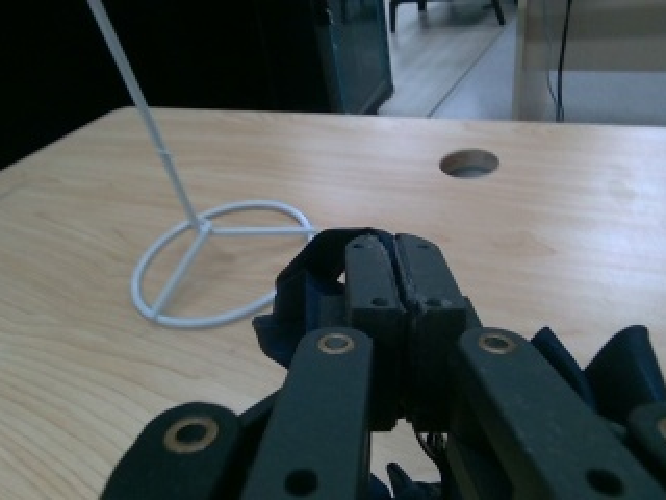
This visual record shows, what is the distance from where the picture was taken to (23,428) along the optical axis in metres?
0.254

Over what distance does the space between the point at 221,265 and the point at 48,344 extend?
12.1 centimetres

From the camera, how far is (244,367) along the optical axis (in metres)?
0.256

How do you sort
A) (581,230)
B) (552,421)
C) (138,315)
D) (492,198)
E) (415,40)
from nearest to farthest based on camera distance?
(552,421)
(581,230)
(138,315)
(492,198)
(415,40)

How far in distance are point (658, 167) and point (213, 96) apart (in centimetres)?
141.7

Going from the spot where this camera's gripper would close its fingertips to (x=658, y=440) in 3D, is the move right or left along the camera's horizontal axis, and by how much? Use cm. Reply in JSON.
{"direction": "right", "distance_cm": 2.5}

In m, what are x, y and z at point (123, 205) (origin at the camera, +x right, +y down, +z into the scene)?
(-0.198, -0.042, 0.437)

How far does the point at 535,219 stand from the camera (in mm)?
304

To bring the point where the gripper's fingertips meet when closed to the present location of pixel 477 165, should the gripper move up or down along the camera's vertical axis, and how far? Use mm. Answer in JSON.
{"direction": "up", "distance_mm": 77}

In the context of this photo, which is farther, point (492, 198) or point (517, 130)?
point (517, 130)

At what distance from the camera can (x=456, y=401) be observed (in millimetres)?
74

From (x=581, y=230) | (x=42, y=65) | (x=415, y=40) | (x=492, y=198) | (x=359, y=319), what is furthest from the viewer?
(x=415, y=40)

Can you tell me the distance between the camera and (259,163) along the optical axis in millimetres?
451

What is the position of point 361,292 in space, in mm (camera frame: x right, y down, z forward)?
(5, 8, 84)

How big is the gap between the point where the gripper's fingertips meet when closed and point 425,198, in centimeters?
24.7

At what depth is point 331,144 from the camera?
0.451m

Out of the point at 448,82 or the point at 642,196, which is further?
the point at 448,82

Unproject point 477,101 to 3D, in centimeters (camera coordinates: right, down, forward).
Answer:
(64.1, -65.8, 196.9)

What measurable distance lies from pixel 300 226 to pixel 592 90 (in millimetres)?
1970

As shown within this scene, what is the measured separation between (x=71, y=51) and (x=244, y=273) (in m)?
1.180

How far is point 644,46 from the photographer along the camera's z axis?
1.145 meters

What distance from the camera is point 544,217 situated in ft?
0.998

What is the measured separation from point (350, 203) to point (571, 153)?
0.185 metres

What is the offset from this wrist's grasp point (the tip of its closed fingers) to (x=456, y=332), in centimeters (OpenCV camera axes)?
(0.8, 0.8, -3.4)

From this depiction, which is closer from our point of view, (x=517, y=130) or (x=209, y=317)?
(x=209, y=317)

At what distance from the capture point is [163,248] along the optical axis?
0.365 meters

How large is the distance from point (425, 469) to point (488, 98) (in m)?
2.045
